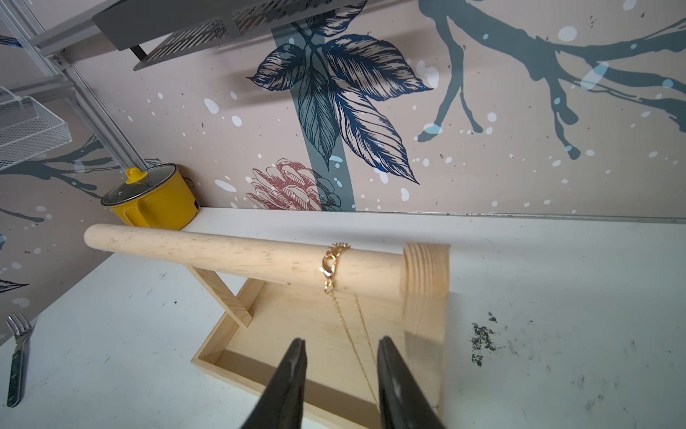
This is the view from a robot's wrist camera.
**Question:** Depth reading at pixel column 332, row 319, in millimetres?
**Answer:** 350 millimetres

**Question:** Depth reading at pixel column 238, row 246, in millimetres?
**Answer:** 127 millimetres

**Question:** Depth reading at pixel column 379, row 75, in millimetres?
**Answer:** 392 millimetres

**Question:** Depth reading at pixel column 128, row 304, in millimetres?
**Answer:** 466 millimetres

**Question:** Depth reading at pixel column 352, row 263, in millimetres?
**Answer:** 98 millimetres

